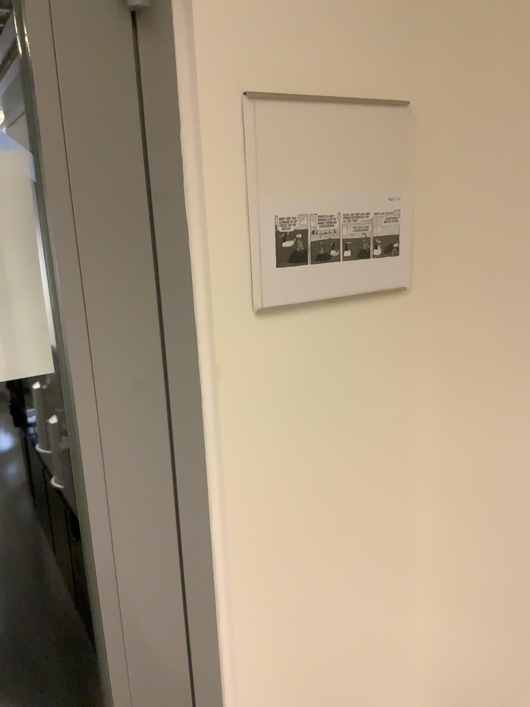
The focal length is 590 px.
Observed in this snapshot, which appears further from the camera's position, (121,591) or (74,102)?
(121,591)

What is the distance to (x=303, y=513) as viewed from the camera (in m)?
0.71

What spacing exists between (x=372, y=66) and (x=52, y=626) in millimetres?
2444

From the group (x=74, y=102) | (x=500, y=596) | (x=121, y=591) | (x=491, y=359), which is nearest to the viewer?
(x=74, y=102)

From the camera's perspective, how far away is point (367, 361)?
72 cm

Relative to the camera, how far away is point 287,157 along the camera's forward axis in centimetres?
61

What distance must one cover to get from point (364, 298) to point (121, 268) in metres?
0.29

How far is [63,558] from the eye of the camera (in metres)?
2.61

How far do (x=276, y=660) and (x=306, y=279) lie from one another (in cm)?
47

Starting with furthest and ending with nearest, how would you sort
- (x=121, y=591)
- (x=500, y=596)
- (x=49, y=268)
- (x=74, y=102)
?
(x=500, y=596)
(x=121, y=591)
(x=49, y=268)
(x=74, y=102)

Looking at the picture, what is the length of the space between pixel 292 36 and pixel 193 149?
0.16 metres

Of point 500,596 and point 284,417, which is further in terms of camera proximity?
point 500,596

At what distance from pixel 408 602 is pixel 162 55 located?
758 mm

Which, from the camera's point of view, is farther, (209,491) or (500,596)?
(500,596)

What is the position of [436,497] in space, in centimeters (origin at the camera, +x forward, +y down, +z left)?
(79, 20, -23)

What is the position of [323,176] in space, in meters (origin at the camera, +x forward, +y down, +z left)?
(0.64, -0.18, -0.06)

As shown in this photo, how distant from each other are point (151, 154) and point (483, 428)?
1.58ft

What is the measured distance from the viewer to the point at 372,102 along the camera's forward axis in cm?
65

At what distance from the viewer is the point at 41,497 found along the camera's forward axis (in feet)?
9.41

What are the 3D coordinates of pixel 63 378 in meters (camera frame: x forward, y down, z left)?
(0.61, 0.03, 0.21)

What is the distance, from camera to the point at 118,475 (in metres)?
0.61

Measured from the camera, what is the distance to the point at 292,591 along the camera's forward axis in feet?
2.39

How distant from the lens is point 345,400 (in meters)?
0.71
